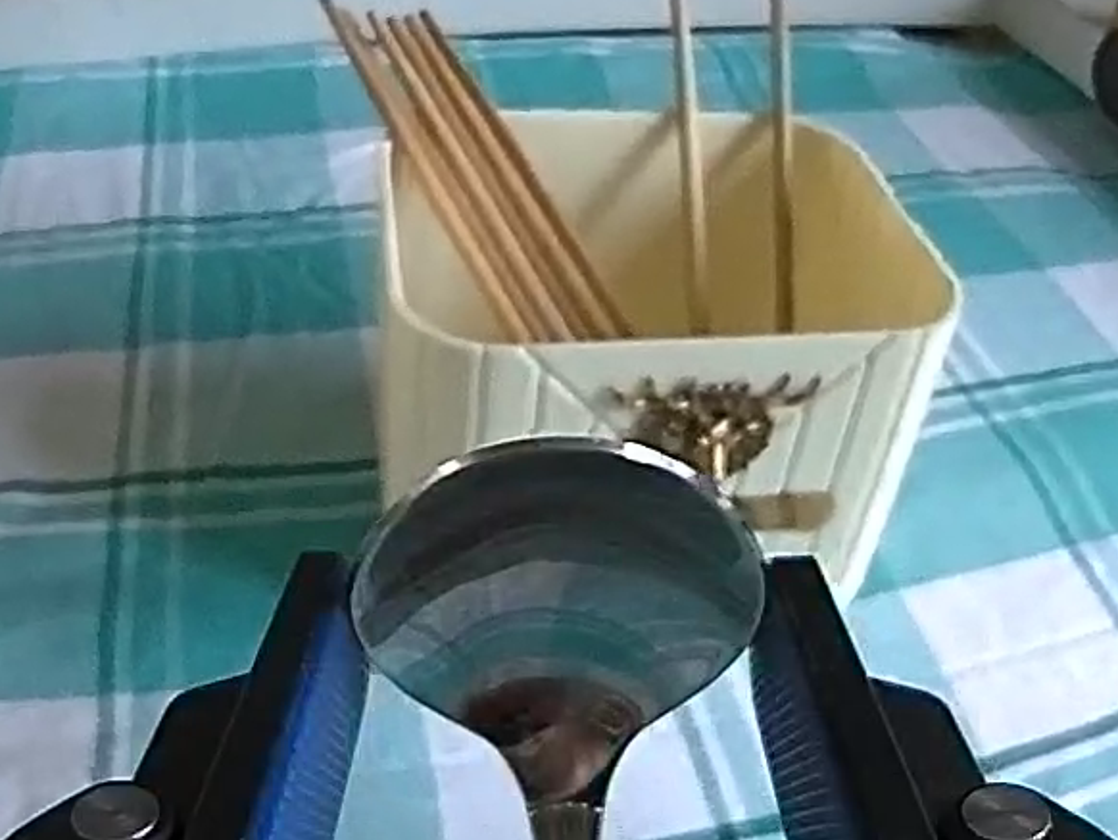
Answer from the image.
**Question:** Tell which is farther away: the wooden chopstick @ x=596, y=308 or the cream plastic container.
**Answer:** wooden chopstick

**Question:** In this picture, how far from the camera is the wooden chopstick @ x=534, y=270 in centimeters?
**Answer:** 38.5

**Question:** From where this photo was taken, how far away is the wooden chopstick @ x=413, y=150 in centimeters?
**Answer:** 37.4

